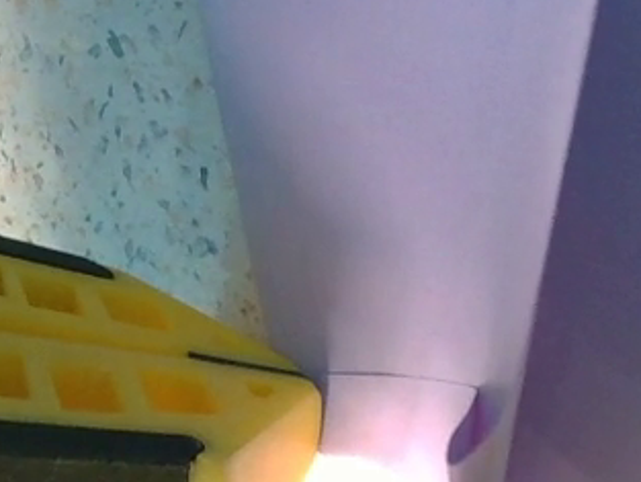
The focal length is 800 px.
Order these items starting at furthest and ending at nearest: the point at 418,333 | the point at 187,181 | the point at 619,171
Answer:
the point at 187,181, the point at 418,333, the point at 619,171

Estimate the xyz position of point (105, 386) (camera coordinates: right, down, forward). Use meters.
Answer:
(-0.026, 0.018, 0.103)

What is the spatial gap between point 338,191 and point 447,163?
2.0 cm

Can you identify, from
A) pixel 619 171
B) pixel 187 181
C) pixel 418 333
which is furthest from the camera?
pixel 187 181

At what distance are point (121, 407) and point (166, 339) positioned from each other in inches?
0.90

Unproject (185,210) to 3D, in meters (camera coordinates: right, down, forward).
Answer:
(-0.023, -0.005, 0.146)

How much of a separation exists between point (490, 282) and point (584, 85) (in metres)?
0.028

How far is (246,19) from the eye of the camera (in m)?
0.128

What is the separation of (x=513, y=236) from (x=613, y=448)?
0.030 meters

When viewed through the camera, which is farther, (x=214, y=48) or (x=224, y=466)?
(x=214, y=48)

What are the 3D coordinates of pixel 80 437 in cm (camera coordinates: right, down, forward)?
(-2.5, 2.1, 9.0)

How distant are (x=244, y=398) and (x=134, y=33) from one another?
6.9cm

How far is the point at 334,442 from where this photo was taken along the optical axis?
5.06 inches

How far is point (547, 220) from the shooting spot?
9.7 centimetres

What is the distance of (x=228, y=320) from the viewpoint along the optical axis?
14.3cm

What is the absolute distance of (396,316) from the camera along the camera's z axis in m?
0.116

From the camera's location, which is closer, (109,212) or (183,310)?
(183,310)

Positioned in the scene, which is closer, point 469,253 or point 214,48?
point 469,253

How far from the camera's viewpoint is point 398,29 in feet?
0.359

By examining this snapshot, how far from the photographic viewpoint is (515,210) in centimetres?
10.1

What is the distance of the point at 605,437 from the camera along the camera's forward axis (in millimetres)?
96

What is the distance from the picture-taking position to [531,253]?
10.0 centimetres

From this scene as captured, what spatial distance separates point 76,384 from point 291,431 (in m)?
0.031
